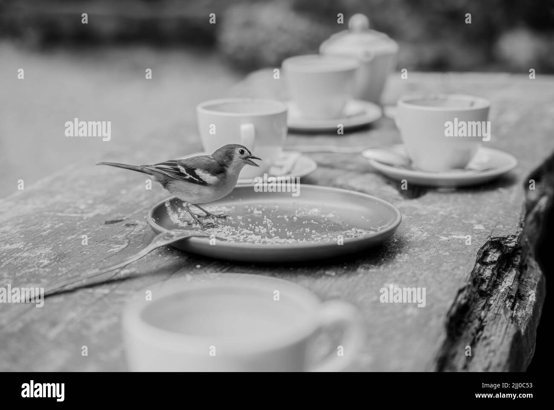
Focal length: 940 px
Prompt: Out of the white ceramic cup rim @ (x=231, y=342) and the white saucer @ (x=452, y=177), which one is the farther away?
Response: white saucer

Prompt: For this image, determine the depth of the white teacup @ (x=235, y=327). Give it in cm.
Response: 53.5

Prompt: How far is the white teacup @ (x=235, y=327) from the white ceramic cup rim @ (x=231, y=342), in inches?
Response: 1.6

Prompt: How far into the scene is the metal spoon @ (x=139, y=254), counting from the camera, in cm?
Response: 65.2

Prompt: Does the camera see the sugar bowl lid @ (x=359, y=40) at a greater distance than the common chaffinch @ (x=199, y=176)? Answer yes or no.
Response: yes

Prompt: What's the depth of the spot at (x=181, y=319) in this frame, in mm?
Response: 528

